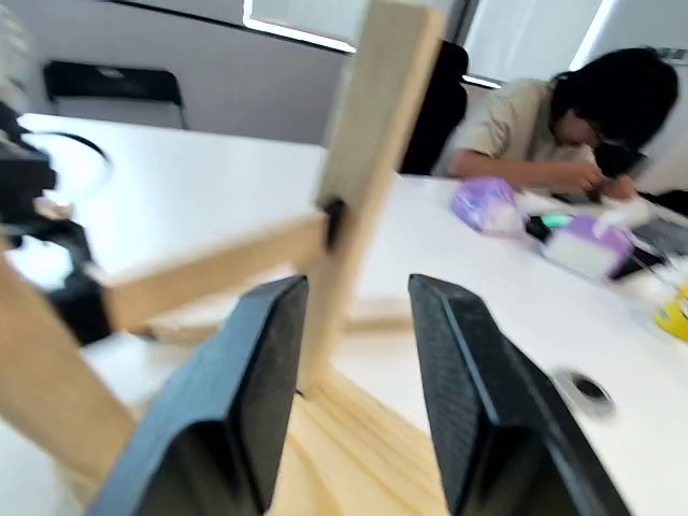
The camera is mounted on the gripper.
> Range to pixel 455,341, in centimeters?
~6.5 cm.
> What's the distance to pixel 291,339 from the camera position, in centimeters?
~8.1 cm.
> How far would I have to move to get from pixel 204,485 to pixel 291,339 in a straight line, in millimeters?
~34 mm.
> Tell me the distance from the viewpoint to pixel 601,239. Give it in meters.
~0.483 m.
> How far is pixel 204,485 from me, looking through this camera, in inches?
~2.1 in.
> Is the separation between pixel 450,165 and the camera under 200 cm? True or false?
True.
